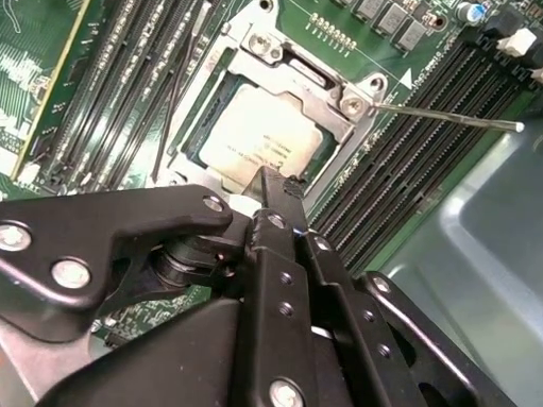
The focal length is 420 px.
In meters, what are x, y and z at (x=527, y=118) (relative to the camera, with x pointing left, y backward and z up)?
(-0.113, -0.194, 0.038)

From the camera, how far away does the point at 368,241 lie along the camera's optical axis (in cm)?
21.4

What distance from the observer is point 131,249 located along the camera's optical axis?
0.294 feet

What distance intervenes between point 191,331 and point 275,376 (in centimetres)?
1.8

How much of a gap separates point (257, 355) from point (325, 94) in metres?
0.134

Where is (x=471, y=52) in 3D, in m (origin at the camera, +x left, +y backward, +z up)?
(-0.082, -0.179, 0.062)

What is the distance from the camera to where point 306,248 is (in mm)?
125

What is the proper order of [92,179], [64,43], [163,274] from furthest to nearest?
[92,179] > [64,43] > [163,274]

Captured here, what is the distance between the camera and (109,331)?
228 mm

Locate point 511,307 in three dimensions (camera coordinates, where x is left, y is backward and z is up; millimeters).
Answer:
(-85, -153, -37)

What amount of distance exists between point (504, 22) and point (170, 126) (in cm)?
13.4

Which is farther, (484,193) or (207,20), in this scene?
(484,193)

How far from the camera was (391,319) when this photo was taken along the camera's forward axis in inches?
4.44

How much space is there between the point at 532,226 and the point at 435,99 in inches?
2.57

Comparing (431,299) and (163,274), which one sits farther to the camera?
(431,299)

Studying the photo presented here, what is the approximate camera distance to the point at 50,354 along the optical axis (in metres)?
0.064

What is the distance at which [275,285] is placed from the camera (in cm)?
8.9

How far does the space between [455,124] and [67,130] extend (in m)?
0.168

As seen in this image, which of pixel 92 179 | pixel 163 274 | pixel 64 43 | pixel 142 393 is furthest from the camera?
pixel 92 179

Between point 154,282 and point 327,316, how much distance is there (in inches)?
1.73

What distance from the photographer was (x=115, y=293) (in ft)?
0.305

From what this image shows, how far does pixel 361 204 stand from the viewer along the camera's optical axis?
205 mm

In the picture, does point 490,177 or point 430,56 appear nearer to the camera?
point 430,56
